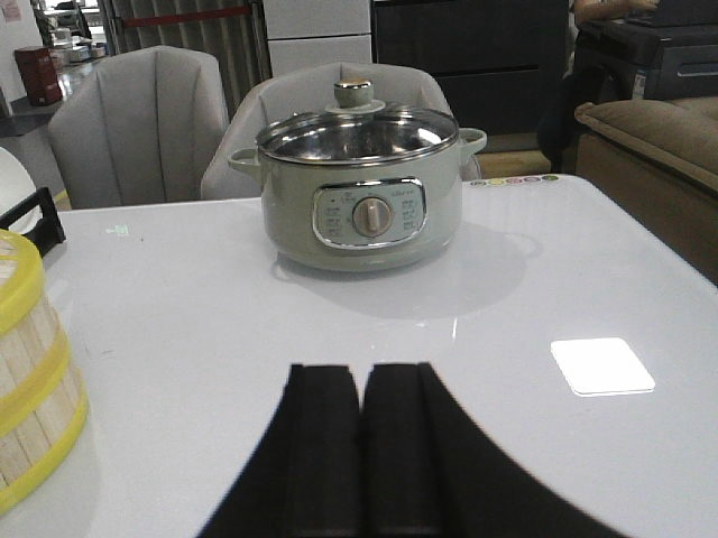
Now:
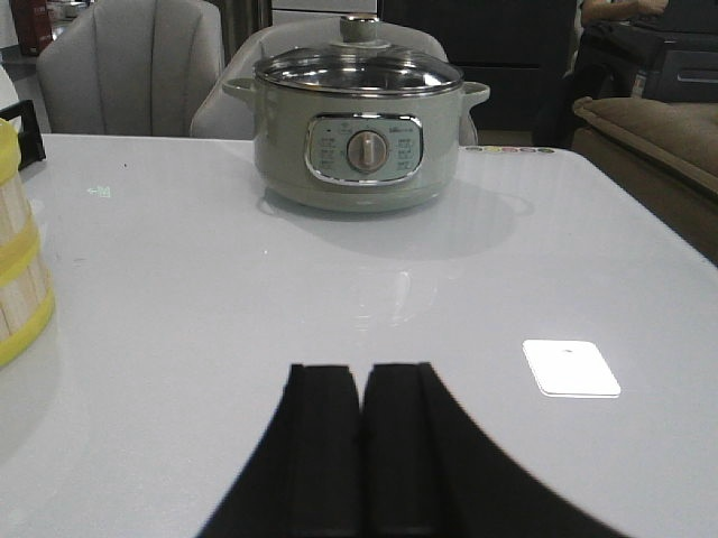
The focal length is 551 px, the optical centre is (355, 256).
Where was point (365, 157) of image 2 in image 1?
[370, 222]
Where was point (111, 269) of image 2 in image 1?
[138, 359]
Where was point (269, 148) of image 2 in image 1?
[278, 218]
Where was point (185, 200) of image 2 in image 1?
[202, 272]
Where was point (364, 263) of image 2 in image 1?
[379, 329]
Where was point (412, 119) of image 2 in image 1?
[412, 181]
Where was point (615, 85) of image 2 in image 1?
[615, 84]
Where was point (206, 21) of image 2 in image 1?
[206, 74]
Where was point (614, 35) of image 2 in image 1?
[608, 34]
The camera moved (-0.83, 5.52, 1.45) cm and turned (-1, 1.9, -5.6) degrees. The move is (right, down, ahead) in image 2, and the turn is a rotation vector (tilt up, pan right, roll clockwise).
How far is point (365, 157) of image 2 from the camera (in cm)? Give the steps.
Same point in image 1: (370, 222)
Lens distortion: small
Without the rotation = (370, 222) rotated by (1, -1.9, 5.6) degrees = (355, 213)
Shift in y = 213 − 157 = 56 px
Pixels from centre = 213 − 256 = -43 px
Depth = (focal length × move down − pixels from centre × move ahead) / shift = (551 × 5.52 − (-43) × 1.45) / 56 = (3041.52 − (-62.35)) / 56 = 3103.87 / 56 = 55.4 cm
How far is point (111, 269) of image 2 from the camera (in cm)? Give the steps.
Same point in image 1: (138, 359)
Lens distortion: small
Without the rotation = (138, 359) rotated by (1, -1.9, 5.6) degrees = (109, 328)
Shift in y = 328 − 269 = 59 px
Pixels from centre = 328 − 256 = 72 px
Depth = (focal length × move down − pixels from centre × move ahead) / shift = (551 × 5.52 − 72 × 1.45) / 59 = (3041.52 − 104.4) / 59 = 2937.12 / 59 = 49.8 cm
